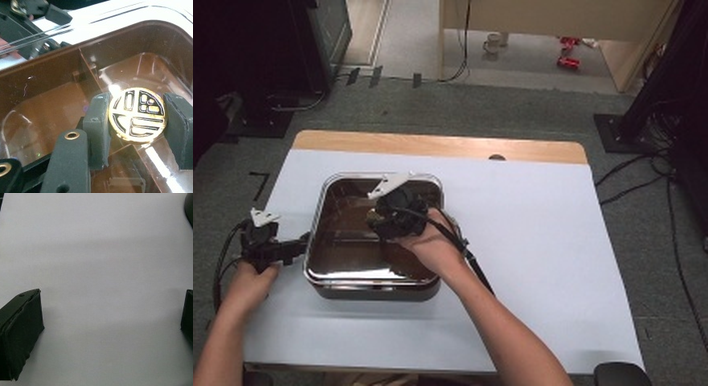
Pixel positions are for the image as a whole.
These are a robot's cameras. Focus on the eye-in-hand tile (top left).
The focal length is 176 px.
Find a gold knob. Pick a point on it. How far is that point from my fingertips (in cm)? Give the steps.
Where the fingertips would meet: at (136, 106), depth ≈ 11.2 cm
Gold knob: at (137, 115), depth ≈ 9.1 cm
Ahead = object depth - fingertip depth = 9.1 - 11.2 = -2.1 cm
Right of the fingertips ≈ -0.1 cm
Down from the fingertips ≈ 0.3 cm
Distance = √(ahead² + right² + down²) = √((-2.1)² + (-0.1)² + 0.3²) = 2.1 cm
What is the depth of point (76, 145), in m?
0.063
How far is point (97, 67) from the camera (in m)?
0.234
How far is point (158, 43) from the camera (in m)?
0.237
